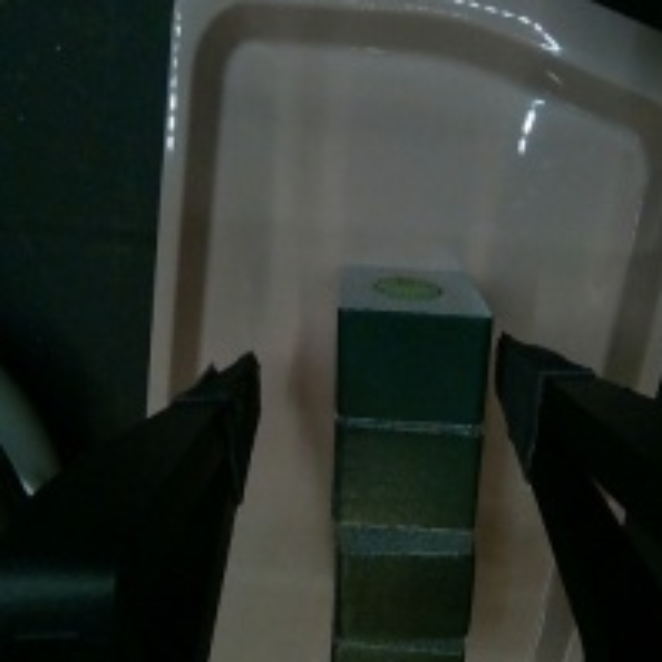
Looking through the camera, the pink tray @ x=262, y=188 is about 0.147 metres away.
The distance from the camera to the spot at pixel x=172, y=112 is 0.141 metres.
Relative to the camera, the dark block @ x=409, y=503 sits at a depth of 0.123 metres.
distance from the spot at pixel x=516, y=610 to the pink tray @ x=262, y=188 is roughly 0.130 metres
